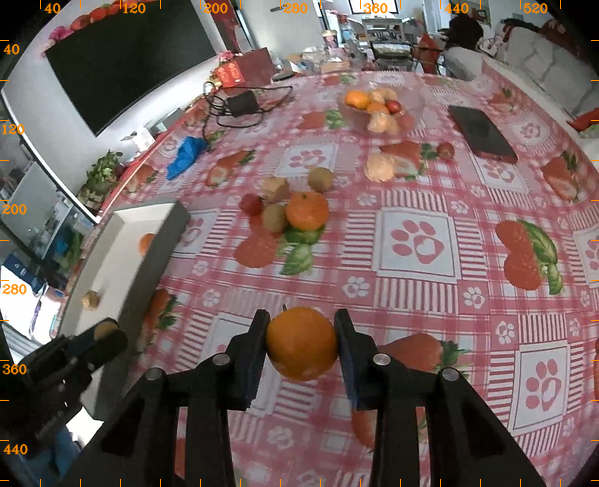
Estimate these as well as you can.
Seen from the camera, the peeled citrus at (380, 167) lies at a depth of 212 mm.
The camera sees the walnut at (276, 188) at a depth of 228 mm.
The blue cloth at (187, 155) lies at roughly 372 mm from the camera.
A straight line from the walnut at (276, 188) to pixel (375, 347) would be 185 mm long.
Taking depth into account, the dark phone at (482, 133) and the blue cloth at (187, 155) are 501 mm apart.
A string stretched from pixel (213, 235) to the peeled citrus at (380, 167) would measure 192 mm.
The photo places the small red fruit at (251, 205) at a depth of 231 mm.
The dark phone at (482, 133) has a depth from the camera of 220 mm.
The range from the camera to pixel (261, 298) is 187 mm.
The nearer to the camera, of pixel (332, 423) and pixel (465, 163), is pixel (332, 423).
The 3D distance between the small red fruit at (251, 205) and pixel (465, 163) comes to 256 mm.
